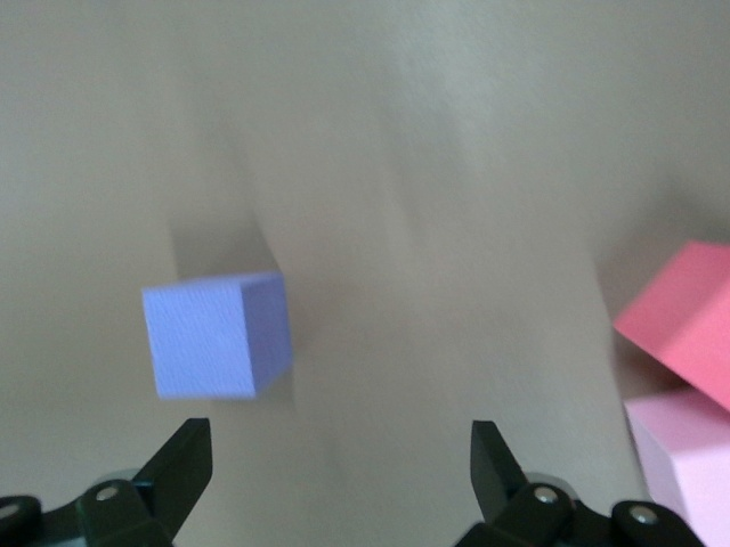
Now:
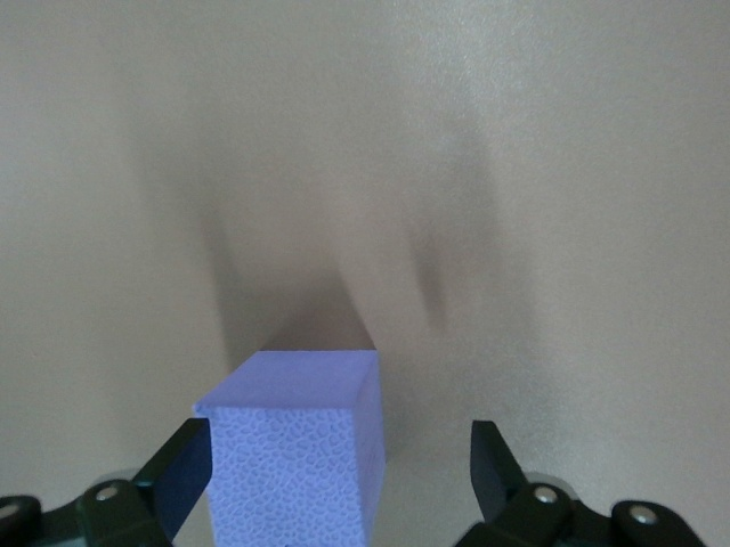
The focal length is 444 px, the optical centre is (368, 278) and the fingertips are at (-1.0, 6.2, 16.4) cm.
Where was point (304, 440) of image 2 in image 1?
[210, 309]
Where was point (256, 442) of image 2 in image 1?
[178, 314]
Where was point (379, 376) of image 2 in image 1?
[283, 292]
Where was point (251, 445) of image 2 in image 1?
[174, 315]
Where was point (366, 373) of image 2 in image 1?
[266, 282]
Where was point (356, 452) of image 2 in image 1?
[246, 319]
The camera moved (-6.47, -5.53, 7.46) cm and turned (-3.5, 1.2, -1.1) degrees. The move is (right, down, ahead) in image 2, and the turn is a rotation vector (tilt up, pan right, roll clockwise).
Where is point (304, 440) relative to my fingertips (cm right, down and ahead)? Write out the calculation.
Same point in image 1: (210, 309)
Lens distortion: small
Without the rotation = (210, 309) rotated by (3.5, -1.2, 1.1) degrees = (199, 279)
Disparity in y = 279 − 440 = -161 px
Pixels from centre = 279 − 278 = 1 px
Depth = (focal length × move down − pixels from centre × move ahead) / disparity = (444 × (-5.53) − 1 × 7.46) / (-161) = (-2455.32 − 7.46) / (-161) = -2462.78 / (-161) = 15.3 cm
Right of the camera = (x − centre x) × depth / focal length = (304 − 368) × 15.3 / 444 = -2.2 cm
Down from the camera = (y − centre y) × depth / focal length = (440 − 278) × 15.3 / 444 = 5.6 cm
Offset = (right, down, depth) − fingertips = (-2.2, 5.6, 15.3) − (-1.0, 6.2, 16.4) = (-1.2, -0.6, -1.1) cm
Is that point where the fingertips would close? yes
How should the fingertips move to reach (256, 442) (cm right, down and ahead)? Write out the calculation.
Same point in image 1: (178, 314)
Lens distortion: small
Without the rotation = (178, 314) rotated by (3.5, -1.2, 1.1) degrees = (167, 283)
Disparity in y = 283 − 442 = -159 px
Pixels from centre = 283 − 278 = 5 px
Depth = (focal length × move down − pixels from centre × move ahead) / disparity = (444 × (-5.53) − 5 × 7.46) / (-159) = (-2455.32 − 37.3) / (-159) = -2492.62 / (-159) = 15.7 cm
Right of the camera = (x − centre x) × depth / focal length = (256 − 368) × 15.7 / 444 = -4.0 cm
Down from the camera = (y − centre y) × depth / focal length = (442 − 278) × 15.7 / 444 = 5.8 cm
Offset = (right, down, depth) − fingertips = (-4.0, 5.8, 15.7) − (-1.0, 6.2, 16.4) = (-3.0, -0.4, -0.7) cm
Is that point where the fingertips would close? maybe
